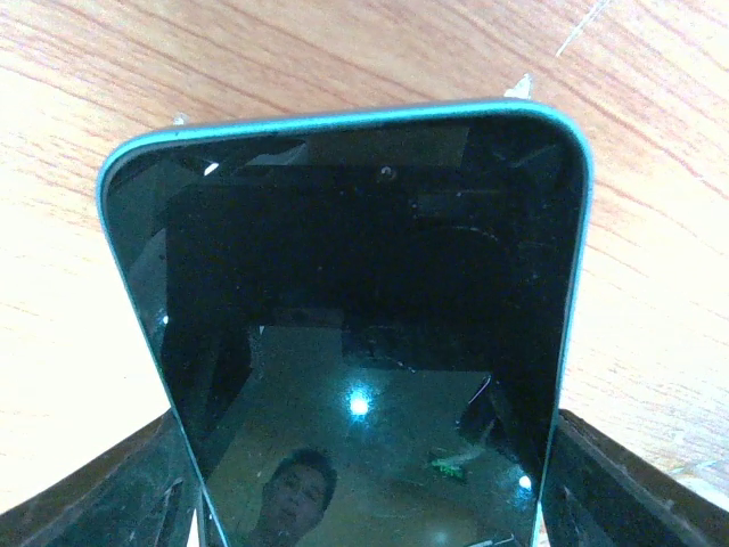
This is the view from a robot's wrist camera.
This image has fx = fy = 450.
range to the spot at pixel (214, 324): 0.08 m
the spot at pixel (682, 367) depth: 0.17 m
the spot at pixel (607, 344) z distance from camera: 0.16 m
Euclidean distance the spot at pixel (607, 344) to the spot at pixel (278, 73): 0.14 m
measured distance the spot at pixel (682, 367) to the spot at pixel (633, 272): 0.05 m
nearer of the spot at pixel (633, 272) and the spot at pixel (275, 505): the spot at pixel (275, 505)
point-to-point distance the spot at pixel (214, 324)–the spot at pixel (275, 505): 0.04 m
